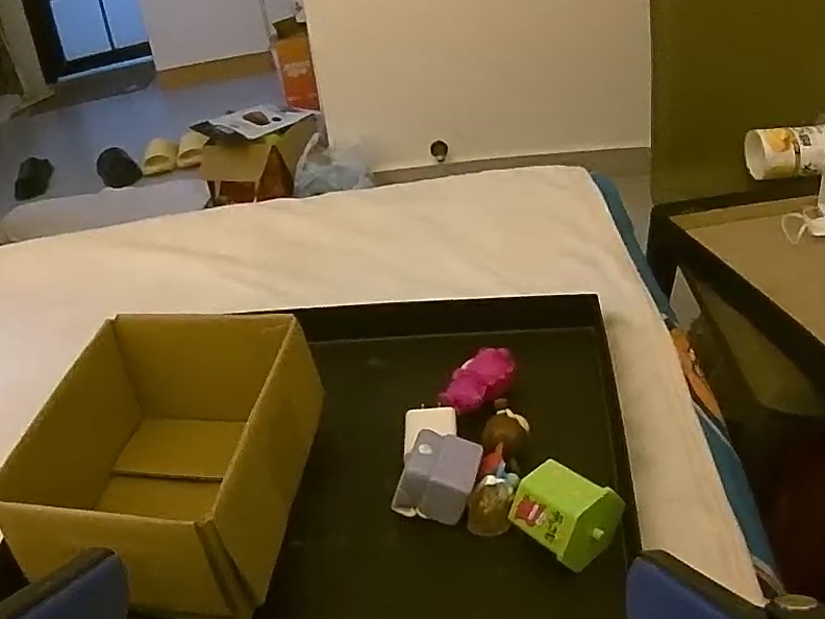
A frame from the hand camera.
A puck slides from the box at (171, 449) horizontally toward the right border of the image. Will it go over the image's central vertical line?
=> Yes.
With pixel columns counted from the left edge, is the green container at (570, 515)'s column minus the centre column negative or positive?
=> Positive.
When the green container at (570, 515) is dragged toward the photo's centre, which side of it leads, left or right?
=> Left.
